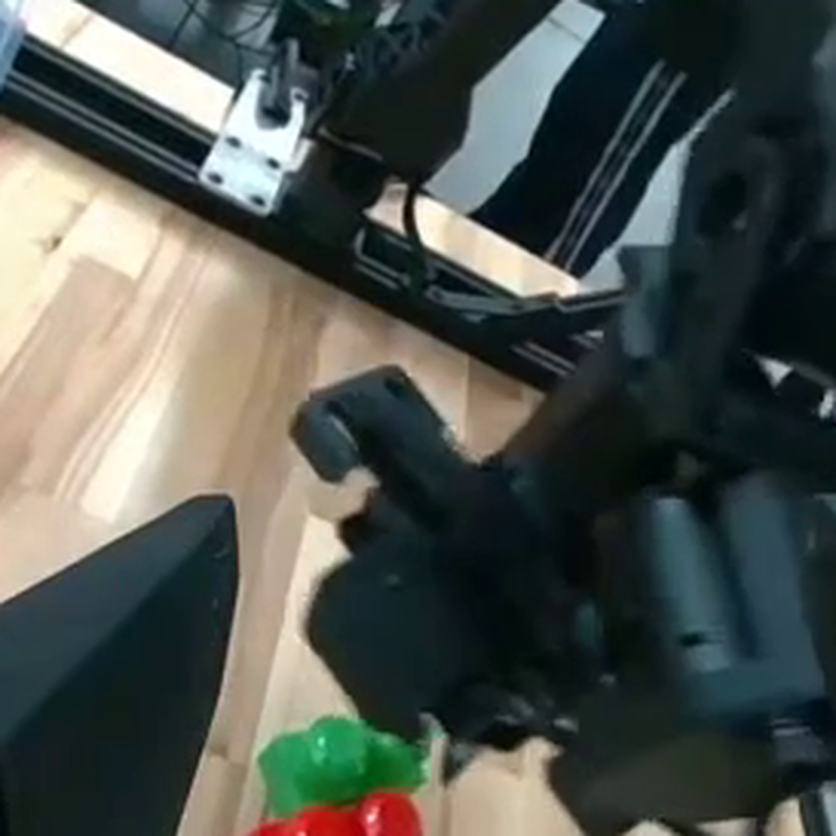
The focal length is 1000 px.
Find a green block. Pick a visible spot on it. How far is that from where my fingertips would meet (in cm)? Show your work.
Where the fingertips would meet: at (530, 546), depth ≈ 11.0 cm
Green block: at (326, 764), depth ≈ 38.3 cm
Ahead = object depth − fingertip depth = 38.3 − 11.0 = 27.3 cm
Right of the fingertips ≈ -5.3 cm
Down from the fingertips ≈ 13.2 cm
Distance = √(ahead² + right² + down²) = √(27.3² + (-5.3)² + 13.2²) = 30.8 cm
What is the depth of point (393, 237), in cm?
70.9
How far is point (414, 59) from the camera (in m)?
0.571
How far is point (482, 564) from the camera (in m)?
0.265
